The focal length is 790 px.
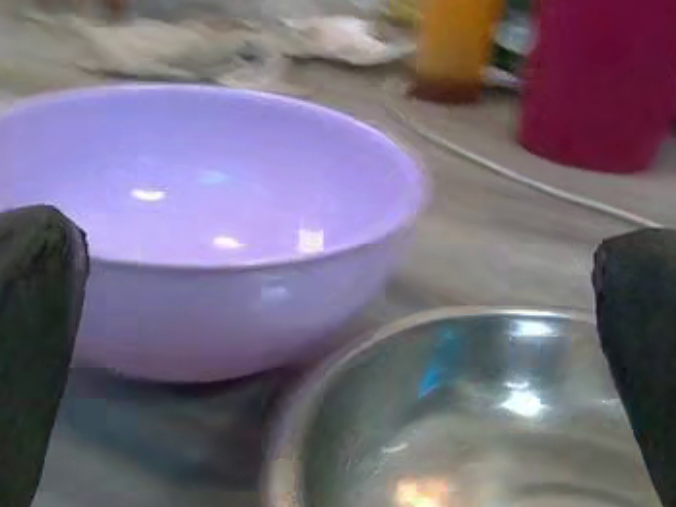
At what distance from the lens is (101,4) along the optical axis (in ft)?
2.047

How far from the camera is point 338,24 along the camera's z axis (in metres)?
0.662

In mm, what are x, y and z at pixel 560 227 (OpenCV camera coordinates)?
(103, -13, 379)

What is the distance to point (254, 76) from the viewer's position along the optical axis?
0.518 metres

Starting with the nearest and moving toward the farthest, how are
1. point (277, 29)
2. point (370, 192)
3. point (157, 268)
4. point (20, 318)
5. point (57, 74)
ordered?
point (20, 318), point (157, 268), point (370, 192), point (57, 74), point (277, 29)

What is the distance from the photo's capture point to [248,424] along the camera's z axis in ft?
0.729

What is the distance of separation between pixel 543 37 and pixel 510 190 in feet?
0.320

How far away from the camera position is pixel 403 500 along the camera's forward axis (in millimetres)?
199

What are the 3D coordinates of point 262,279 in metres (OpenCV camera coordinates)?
(-0.018, 0.006, 0.181)

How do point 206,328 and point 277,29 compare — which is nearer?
point 206,328

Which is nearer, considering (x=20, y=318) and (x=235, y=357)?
(x=20, y=318)

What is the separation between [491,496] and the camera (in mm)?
209

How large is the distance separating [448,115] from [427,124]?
29 millimetres

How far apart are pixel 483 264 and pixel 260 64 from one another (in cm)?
26.1

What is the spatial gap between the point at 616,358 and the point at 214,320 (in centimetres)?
11.0

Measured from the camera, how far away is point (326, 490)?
0.583 ft

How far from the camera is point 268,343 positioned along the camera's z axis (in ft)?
0.655

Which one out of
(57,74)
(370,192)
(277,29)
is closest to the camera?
(370,192)

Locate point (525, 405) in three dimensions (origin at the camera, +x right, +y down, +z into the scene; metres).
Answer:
(0.052, 0.042, 0.228)

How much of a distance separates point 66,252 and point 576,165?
401 millimetres

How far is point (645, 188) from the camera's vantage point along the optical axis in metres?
0.437

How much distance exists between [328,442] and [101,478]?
0.061 meters

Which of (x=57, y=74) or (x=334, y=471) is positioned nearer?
(x=334, y=471)
